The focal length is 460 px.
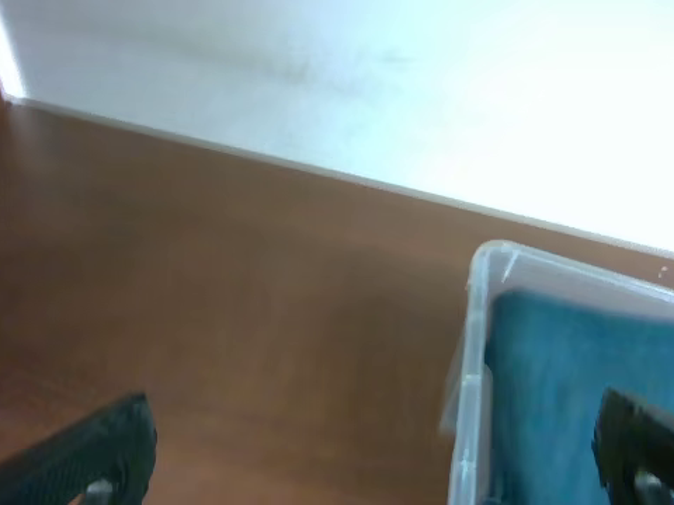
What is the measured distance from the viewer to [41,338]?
1.274ft

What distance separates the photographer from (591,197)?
1.948ft

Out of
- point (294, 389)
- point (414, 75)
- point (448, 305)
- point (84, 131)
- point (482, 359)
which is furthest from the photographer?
point (84, 131)

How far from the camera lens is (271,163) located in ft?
2.120

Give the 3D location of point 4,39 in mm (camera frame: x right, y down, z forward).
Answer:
(-431, -278, 635)

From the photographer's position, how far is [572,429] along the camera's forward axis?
23.5 centimetres

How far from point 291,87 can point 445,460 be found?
1.538 ft

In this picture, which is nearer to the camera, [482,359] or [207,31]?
[482,359]

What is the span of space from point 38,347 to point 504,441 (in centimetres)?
35.8

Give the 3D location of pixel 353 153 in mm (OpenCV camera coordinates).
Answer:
(24, -136, 629)

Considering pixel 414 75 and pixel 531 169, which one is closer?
pixel 414 75

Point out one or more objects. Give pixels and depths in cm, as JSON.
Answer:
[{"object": "dark jeans", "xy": [589, 366], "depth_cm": 26.3}]

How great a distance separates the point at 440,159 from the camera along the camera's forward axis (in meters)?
0.608

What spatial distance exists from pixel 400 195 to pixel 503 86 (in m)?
0.190

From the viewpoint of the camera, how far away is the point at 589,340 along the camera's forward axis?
276mm

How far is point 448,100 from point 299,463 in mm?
443

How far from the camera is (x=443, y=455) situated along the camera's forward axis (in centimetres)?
34.6

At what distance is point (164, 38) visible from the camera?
0.588 meters
